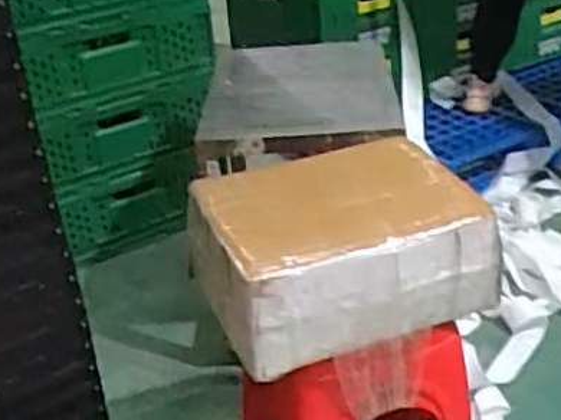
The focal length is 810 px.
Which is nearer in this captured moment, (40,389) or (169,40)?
(40,389)

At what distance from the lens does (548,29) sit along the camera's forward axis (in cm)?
259.9

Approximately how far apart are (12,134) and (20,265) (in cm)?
17.6

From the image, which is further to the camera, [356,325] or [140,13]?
[140,13]

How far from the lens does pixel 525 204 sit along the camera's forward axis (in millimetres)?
2320

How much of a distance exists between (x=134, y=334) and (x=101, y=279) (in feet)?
0.639

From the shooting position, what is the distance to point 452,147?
7.637ft

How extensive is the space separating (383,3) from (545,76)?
664 millimetres

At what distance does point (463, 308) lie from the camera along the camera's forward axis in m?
1.089

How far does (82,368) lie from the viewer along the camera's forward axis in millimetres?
1211

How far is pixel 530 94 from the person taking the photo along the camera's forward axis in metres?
2.685

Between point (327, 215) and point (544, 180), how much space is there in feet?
4.488

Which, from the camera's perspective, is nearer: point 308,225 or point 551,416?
point 308,225

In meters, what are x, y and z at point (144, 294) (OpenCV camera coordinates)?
(-0.345, 0.214, 2.047)

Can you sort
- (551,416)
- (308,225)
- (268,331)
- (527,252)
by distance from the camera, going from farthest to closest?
(527,252), (551,416), (308,225), (268,331)

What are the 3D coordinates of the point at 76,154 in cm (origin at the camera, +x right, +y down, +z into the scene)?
(-54.8, -14.9, 216.1)

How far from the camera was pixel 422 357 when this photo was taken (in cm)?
110.4

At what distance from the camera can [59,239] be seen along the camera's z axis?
1.129m

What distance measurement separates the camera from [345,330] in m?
1.051

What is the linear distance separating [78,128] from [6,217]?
111.2 cm

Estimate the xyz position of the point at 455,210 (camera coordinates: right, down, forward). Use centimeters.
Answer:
(22.7, 0.1, 105.0)

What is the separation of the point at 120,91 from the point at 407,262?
4.414 feet

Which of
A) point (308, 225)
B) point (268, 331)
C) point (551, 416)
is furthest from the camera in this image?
point (551, 416)
